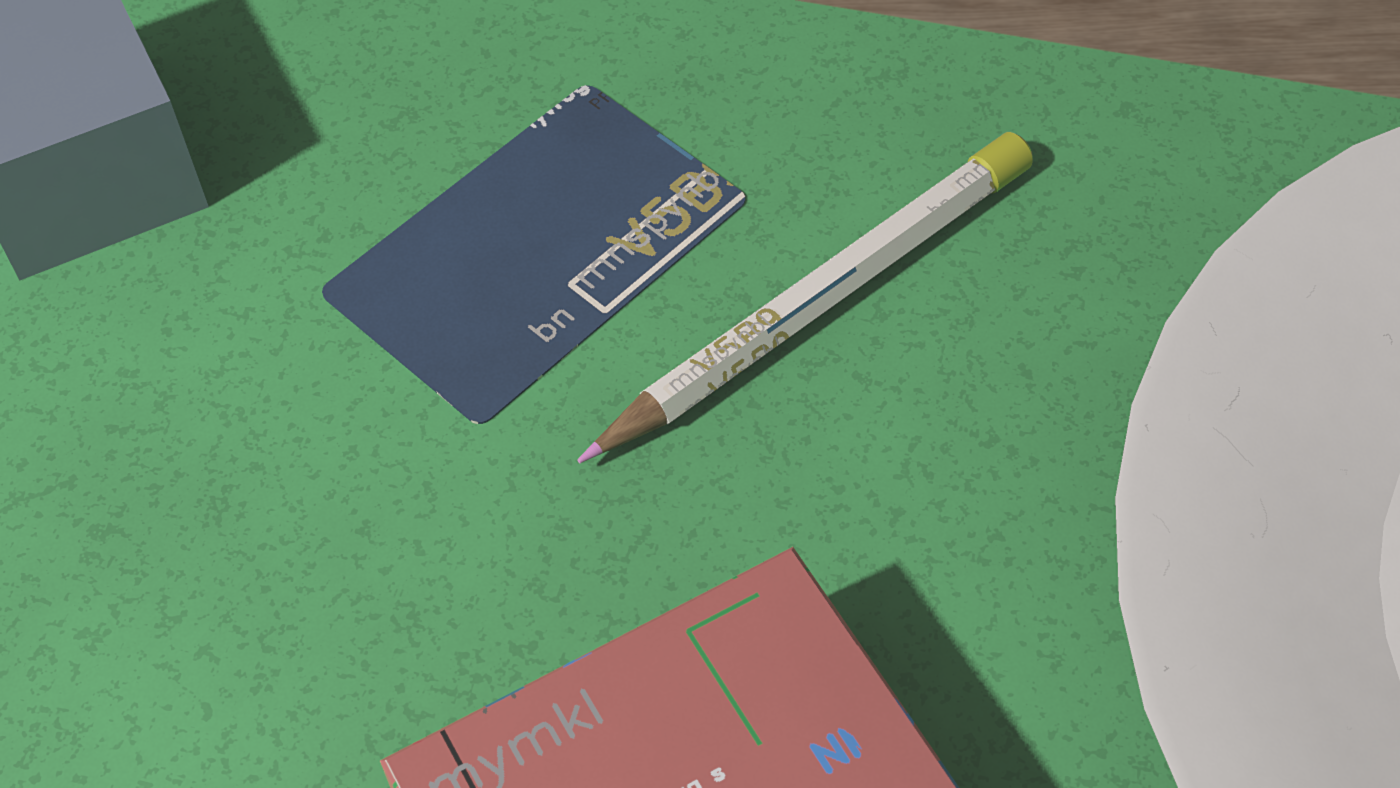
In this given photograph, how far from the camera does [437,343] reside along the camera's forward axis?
42.9cm

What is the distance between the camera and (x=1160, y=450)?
388 millimetres

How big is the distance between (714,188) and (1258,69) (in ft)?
4.43

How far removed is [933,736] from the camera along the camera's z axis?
376 mm

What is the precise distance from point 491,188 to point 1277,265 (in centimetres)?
17.7

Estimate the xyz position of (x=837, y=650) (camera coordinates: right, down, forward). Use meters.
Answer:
(0.025, 0.047, 0.356)

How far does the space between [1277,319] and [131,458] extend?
0.24 metres

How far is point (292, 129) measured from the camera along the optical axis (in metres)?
0.47

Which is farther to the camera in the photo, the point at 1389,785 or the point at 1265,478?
the point at 1265,478

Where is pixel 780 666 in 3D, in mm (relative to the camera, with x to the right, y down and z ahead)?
(15, 50, 354)

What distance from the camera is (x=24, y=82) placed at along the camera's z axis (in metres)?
0.43

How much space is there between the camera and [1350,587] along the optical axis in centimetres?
38.5

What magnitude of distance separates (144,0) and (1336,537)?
31.4 centimetres

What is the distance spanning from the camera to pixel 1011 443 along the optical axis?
41.3 centimetres

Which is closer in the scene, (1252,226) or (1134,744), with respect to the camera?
(1134,744)

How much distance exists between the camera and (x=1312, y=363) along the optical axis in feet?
1.34

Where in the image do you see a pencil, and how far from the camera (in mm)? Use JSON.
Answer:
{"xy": [817, 292], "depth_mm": 424}

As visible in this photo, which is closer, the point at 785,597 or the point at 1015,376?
the point at 785,597
